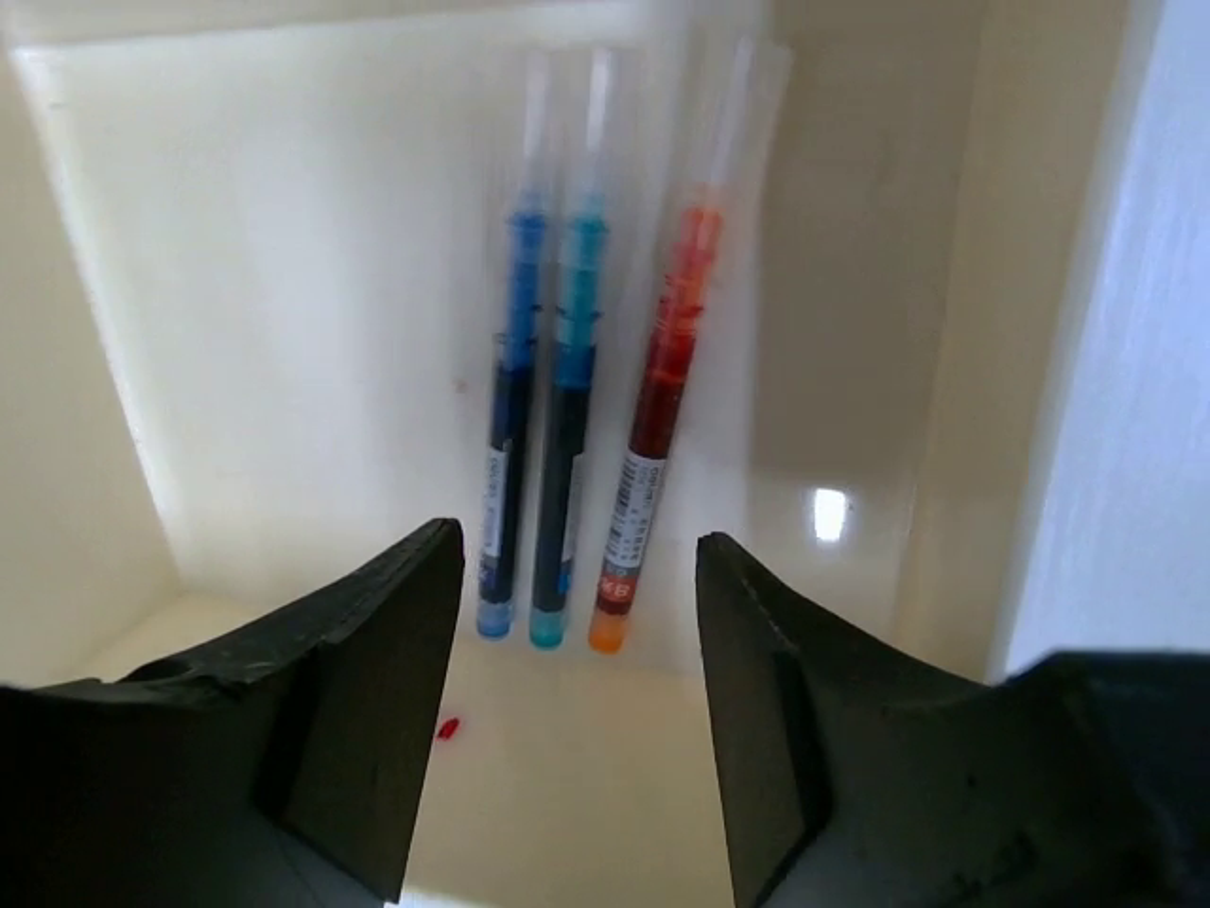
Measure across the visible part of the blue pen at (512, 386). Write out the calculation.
Actual span ~ 14.3 cm
Opposite edges: (490, 638), (542, 56)
Span in the image = sqrt((542 - 490)**2 + (638 - 56)**2) = 584 px
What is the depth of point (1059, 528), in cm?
15.9
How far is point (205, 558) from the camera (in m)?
0.23
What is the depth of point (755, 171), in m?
0.14
